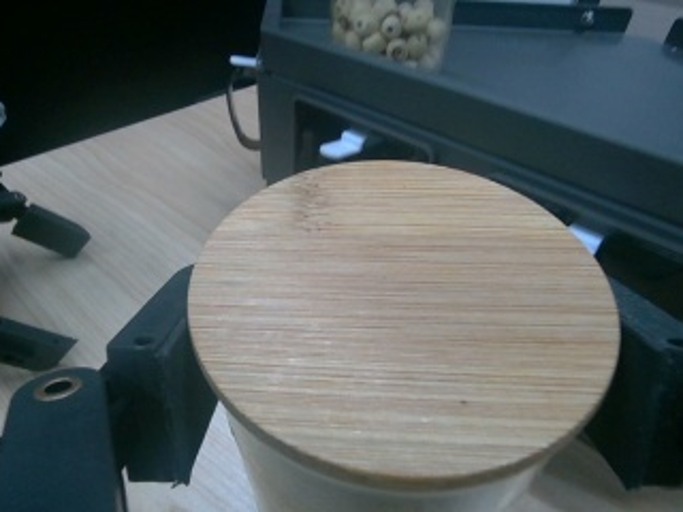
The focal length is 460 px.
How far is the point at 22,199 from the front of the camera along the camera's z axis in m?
0.283

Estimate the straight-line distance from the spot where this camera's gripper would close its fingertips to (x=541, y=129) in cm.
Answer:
8.9

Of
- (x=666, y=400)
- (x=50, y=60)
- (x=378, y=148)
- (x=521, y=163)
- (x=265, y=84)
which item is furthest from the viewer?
(x=50, y=60)

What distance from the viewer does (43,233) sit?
29.1 centimetres

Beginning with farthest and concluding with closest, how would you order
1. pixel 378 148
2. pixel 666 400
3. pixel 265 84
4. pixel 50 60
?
1. pixel 50 60
2. pixel 265 84
3. pixel 378 148
4. pixel 666 400

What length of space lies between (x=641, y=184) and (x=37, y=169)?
0.436 m

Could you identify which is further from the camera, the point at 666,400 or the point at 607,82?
the point at 607,82

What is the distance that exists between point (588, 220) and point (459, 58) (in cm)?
16.3

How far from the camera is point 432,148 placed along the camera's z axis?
0.610 ft

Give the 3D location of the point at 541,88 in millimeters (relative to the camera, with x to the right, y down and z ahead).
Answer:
(103, -87, 239)

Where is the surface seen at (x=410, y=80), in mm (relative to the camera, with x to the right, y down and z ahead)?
(27, -69, 182)

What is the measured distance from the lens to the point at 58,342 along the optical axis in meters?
0.228

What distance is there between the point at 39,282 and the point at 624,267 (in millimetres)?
315

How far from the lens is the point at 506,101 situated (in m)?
0.164

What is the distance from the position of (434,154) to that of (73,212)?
290 millimetres

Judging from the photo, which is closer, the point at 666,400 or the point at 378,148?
the point at 666,400

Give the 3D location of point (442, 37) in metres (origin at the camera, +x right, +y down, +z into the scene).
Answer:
(0.052, -0.111, 0.236)

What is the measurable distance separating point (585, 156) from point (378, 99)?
8.6 cm

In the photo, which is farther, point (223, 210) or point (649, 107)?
point (223, 210)

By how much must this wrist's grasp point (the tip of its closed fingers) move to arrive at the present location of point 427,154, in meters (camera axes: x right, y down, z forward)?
(0.026, -0.050, 0.076)

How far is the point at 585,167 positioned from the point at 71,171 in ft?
1.300

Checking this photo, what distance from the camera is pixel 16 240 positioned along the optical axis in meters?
0.321

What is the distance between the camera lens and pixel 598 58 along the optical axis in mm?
294

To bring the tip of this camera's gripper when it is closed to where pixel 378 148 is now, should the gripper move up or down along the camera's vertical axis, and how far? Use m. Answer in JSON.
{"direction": "up", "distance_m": 0.055}

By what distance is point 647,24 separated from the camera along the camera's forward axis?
124.4cm

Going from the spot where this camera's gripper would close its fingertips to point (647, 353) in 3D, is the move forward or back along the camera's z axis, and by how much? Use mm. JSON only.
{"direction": "back", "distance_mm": 48}

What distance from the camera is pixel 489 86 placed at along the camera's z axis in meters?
0.238
